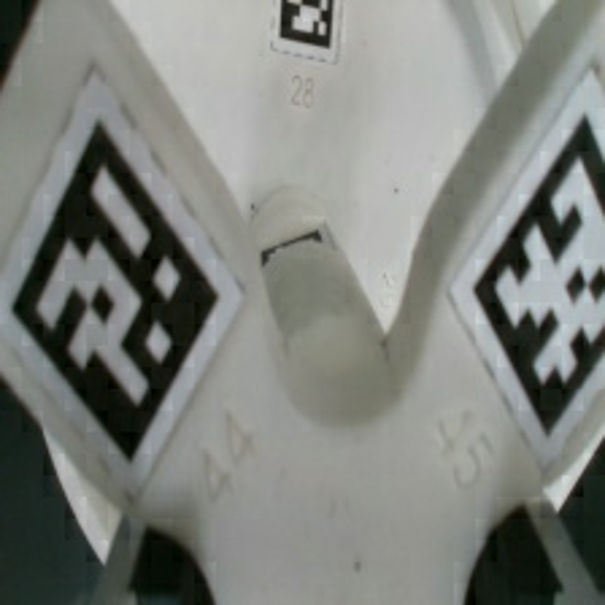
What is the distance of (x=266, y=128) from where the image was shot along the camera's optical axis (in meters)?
0.17

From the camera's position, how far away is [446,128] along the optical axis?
0.577 ft

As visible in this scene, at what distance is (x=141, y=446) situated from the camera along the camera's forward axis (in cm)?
6.4

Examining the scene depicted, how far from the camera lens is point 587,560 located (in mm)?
223

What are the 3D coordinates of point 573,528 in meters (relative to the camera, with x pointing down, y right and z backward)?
(0.066, 0.137, -0.219)

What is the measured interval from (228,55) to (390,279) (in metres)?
0.08

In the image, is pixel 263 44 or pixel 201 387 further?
pixel 263 44

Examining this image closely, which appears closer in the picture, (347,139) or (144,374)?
(144,374)

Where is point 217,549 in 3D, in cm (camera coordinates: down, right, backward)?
(2.3, -1.4, -6.9)

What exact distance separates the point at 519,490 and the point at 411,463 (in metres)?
0.02

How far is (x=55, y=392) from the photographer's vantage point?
0.201 ft

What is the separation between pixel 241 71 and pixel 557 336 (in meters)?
0.13

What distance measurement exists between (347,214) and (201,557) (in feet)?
0.40

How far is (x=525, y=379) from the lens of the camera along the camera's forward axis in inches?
2.61

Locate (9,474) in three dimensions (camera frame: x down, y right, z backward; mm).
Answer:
(43, -128, -184)

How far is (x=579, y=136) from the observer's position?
6.0 cm

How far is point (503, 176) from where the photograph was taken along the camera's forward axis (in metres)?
0.06

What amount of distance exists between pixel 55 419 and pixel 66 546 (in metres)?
0.16

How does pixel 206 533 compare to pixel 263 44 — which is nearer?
pixel 206 533

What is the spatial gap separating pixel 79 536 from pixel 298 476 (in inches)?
6.56

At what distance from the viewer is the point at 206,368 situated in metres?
0.06
